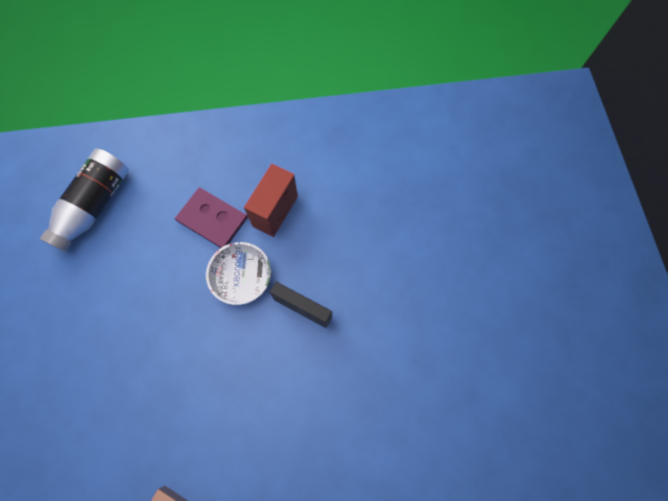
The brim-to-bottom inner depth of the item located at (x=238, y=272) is 0.7 inches.
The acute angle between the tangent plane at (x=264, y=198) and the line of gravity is 90 degrees.
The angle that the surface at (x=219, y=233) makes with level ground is 0 degrees.
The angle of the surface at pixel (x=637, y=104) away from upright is 0 degrees.
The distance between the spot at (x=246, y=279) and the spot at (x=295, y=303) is 3.3 inches.
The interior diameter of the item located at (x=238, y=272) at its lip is 2.8 inches.
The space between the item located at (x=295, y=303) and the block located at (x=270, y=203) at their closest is 2.7 inches.
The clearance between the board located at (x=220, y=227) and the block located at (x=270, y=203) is 0.4 inches.
